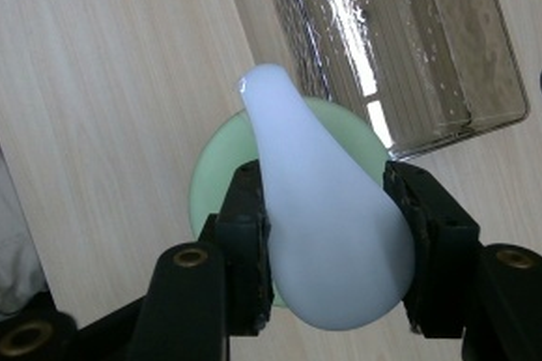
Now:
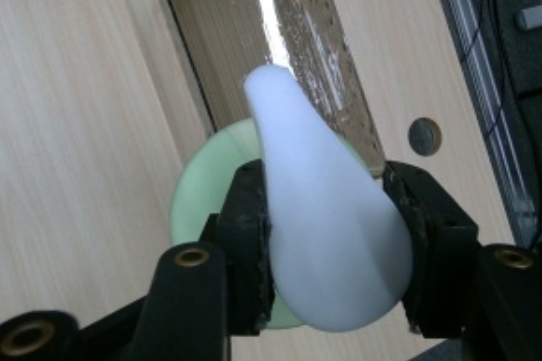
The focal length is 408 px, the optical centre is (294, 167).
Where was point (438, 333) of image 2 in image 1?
on the gripper
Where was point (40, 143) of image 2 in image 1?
[111, 74]
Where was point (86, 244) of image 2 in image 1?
[160, 191]
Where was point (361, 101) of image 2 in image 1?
[497, 23]
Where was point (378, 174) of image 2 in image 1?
[513, 119]
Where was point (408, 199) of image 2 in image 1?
on the gripper
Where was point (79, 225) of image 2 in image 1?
[152, 169]
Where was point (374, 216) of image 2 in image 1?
moved
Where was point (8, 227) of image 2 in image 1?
[77, 168]
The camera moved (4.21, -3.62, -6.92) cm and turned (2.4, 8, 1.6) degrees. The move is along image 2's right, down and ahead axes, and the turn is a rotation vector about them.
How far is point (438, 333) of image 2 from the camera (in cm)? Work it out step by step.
Same point in image 1: it moves with the camera, so can't triangulate
Depth by eye ≈ 8.2 cm
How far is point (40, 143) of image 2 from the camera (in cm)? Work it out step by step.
Same point in image 1: (111, 74)
Lens distortion: small
Without the rotation = (111, 74) rotated by (-2.4, -8, -1.6) degrees = (37, 92)
Parallax in y = 92 − 143 = -51 px
Pixels from centre = 92 − 167 = -75 px
Depth = (focal length × move down − pixels from centre × move ahead) ÷ parallax = (408 × (-3.62) − (-75) × (-6.92)) ÷ (-51) = (-1476.96 − 519) ÷ (-51) = -1995.96 ÷ (-51) = 39.1 cm
